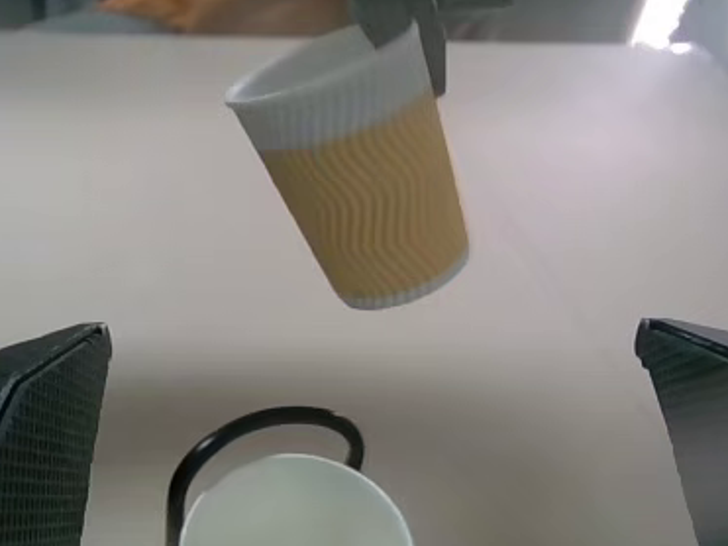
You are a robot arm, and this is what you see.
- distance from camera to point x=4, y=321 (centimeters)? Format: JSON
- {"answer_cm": 41.2}
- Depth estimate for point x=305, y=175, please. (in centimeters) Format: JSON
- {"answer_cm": 24.2}
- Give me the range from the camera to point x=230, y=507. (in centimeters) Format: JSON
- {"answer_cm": 24.5}
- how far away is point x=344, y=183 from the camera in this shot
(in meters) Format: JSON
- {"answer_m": 0.242}
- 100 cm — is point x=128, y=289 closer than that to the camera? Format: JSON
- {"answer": true}
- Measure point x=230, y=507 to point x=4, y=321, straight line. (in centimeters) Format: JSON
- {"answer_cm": 23.2}
